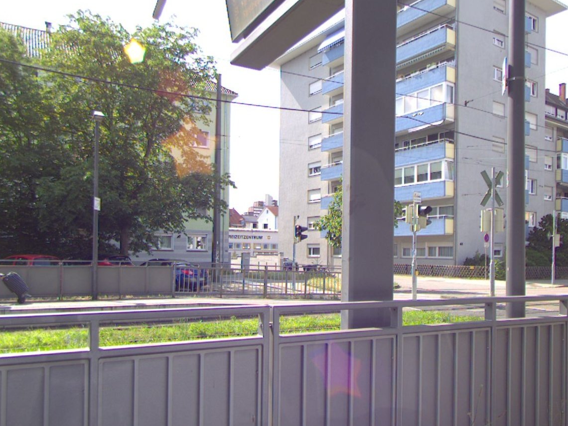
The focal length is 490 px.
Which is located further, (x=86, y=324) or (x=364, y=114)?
(x=86, y=324)

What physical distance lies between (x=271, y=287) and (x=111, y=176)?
369 inches

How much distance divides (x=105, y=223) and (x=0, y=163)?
20.3 feet

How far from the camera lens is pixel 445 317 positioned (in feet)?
33.7

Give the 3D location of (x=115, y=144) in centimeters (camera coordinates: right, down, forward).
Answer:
(-772, -299, 2259)

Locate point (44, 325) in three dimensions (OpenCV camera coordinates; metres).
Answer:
(-4.69, 2.12, 9.44)

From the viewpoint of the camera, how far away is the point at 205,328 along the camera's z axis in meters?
9.09

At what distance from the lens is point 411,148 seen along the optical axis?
38509 mm

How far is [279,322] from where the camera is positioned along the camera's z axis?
978cm

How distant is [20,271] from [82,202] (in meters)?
10.4

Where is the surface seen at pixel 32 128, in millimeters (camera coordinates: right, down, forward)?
(-11857, -3792, 23299)

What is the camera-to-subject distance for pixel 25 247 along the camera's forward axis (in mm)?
22341

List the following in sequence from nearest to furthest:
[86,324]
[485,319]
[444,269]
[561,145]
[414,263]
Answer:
[86,324]
[485,319]
[444,269]
[414,263]
[561,145]

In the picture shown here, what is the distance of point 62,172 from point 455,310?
1575cm

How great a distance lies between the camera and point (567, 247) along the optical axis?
123ft

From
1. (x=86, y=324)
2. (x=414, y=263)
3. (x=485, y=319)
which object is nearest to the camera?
(x=86, y=324)

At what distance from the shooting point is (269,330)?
8.86m

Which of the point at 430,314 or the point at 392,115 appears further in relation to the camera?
the point at 430,314

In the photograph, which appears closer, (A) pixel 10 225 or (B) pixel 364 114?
(B) pixel 364 114

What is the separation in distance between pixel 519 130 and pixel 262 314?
29.9ft

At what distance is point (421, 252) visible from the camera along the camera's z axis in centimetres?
3886

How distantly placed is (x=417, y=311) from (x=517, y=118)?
944 cm

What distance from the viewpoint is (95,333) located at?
8.42 metres
